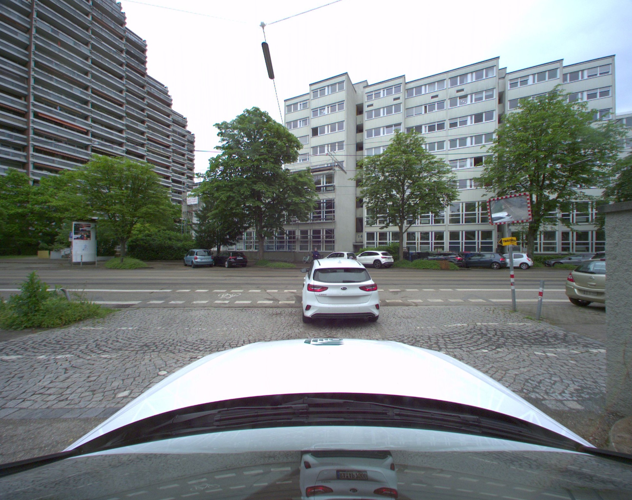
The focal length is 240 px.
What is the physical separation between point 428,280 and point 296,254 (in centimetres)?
1994

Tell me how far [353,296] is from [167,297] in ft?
22.0

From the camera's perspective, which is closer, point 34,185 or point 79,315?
point 79,315

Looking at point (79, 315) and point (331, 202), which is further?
point (331, 202)

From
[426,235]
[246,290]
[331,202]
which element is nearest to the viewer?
[246,290]

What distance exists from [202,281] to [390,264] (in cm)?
1534

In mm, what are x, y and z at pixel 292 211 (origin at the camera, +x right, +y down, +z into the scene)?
(-2667, -3563, 22961)

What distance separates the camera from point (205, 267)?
20.6 meters

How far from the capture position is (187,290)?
9.51 m

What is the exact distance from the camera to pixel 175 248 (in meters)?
26.5

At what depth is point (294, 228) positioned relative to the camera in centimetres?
3180

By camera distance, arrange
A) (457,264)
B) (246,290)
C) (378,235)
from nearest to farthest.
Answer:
(246,290)
(457,264)
(378,235)

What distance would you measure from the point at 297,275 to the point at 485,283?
985cm

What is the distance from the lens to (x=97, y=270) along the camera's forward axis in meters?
17.6

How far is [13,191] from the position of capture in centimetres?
3147

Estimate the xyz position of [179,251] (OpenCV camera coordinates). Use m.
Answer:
(-15.81, 0.34, 26.57)

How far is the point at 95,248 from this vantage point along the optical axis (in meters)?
22.1

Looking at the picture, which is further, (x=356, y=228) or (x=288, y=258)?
(x=356, y=228)

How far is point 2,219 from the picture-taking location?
25.8 meters

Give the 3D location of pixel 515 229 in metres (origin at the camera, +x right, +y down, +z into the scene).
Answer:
(26.24, -2.58, 31.84)

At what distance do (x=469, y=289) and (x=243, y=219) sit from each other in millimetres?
23364

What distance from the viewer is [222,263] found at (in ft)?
68.6

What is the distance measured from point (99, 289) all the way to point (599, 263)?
1369 centimetres
